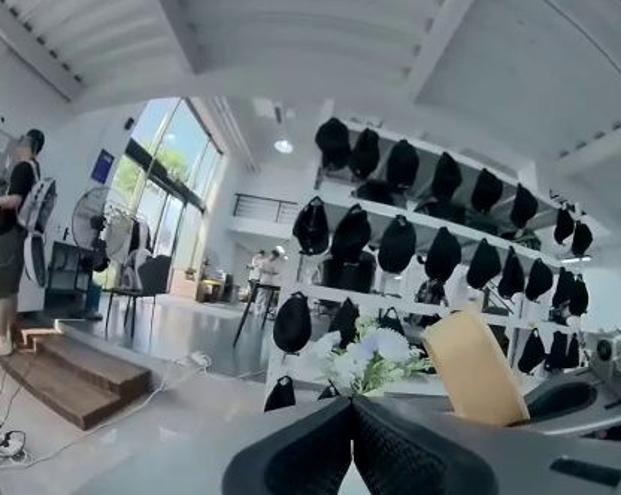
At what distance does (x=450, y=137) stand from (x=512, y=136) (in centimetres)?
75.0

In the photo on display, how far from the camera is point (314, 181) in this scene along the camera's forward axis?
99.8 cm

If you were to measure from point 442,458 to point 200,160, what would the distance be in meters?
6.468

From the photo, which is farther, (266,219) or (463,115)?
(266,219)

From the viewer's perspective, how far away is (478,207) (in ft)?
3.235

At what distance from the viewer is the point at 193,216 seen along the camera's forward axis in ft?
18.322

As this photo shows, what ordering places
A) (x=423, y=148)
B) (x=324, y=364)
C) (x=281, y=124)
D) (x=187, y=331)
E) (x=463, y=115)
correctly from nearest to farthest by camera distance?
1. (x=324, y=364)
2. (x=423, y=148)
3. (x=463, y=115)
4. (x=187, y=331)
5. (x=281, y=124)

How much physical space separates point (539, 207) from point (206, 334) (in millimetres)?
3283

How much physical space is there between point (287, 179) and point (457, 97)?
535.8 cm

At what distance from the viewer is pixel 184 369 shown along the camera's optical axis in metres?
1.413

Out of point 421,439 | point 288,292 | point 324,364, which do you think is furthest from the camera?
point 288,292

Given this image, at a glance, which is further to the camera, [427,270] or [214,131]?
[214,131]

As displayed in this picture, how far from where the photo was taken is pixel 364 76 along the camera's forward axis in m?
1.699

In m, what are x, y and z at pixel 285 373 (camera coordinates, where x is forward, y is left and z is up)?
(0.844, 0.114, -0.516)

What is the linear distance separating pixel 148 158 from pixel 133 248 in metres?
1.705

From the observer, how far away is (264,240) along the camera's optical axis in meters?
6.319

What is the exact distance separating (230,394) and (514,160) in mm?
3232

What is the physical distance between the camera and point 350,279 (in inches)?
42.57

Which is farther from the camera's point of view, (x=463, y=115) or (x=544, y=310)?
(x=463, y=115)

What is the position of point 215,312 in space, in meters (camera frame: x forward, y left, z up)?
(3.903, 1.748, -1.135)

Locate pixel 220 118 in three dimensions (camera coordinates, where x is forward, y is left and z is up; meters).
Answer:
(5.080, 2.185, 3.104)

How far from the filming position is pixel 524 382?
0.811m

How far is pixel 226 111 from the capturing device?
4.853m
